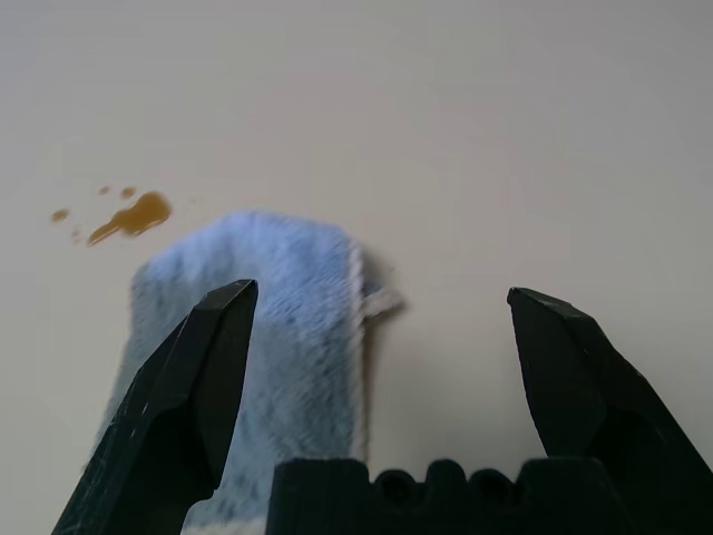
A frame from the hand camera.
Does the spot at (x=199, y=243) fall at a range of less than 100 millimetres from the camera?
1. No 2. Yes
1
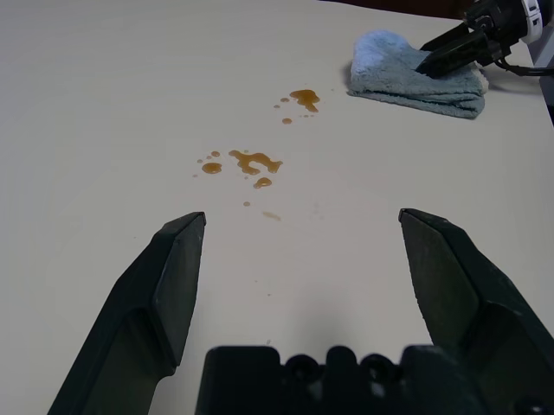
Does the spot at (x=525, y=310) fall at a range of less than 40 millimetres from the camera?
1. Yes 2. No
2
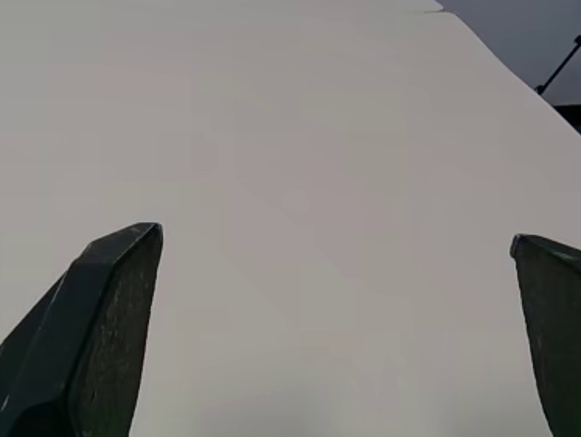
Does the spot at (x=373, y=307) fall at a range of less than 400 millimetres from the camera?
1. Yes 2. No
1
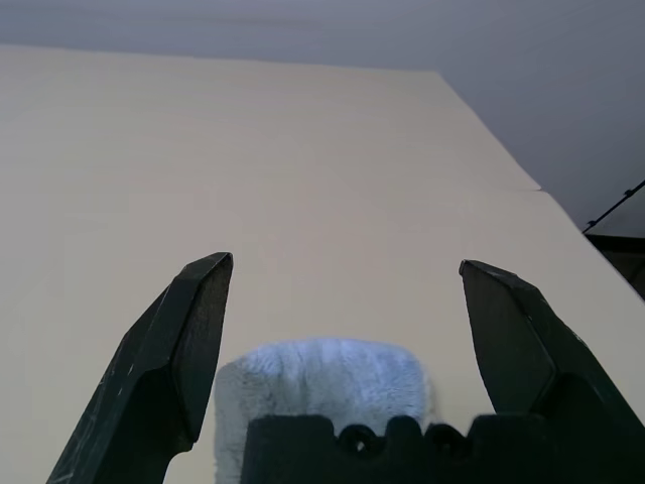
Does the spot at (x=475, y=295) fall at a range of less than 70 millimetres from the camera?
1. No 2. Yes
1
